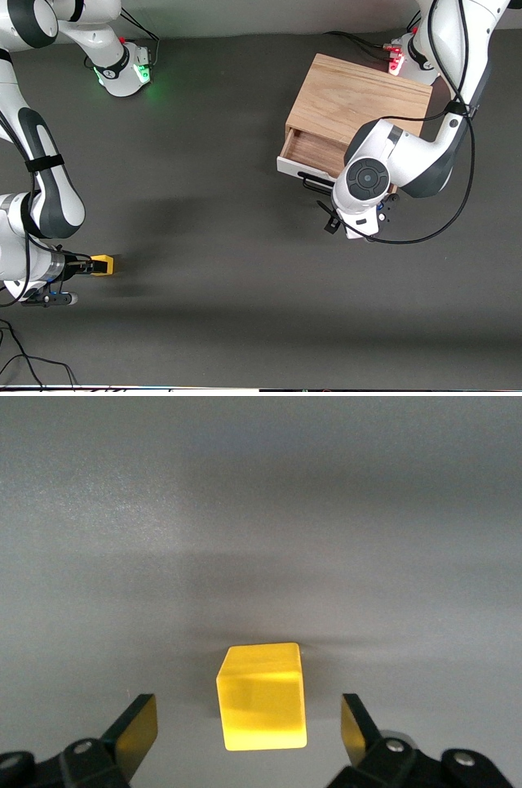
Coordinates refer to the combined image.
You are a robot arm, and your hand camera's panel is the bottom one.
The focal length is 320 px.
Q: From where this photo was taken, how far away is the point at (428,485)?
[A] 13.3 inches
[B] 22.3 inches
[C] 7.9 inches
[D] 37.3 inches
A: C
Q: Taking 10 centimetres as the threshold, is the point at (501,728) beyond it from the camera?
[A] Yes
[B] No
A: A
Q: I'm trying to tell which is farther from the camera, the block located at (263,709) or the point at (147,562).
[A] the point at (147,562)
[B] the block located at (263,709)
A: A
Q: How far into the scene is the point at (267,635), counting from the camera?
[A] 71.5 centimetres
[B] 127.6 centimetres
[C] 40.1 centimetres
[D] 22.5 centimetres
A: D
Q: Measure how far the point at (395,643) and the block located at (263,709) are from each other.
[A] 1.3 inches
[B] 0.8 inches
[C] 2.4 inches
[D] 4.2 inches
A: D
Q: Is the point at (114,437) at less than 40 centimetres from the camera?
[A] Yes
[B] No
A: A
